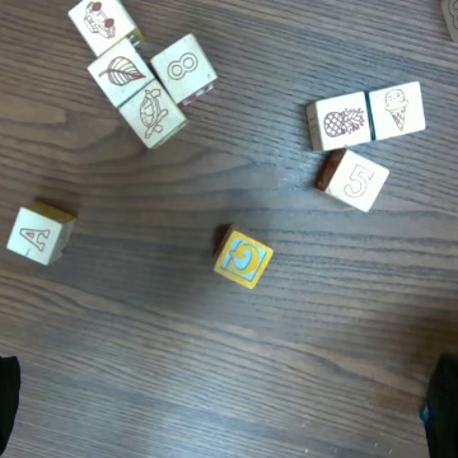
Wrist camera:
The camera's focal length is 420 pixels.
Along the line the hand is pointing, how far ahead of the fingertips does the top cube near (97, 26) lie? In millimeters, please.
201 millimeters

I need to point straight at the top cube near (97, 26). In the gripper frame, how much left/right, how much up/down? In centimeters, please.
left by 6 centimeters, then up by 7 centimeters

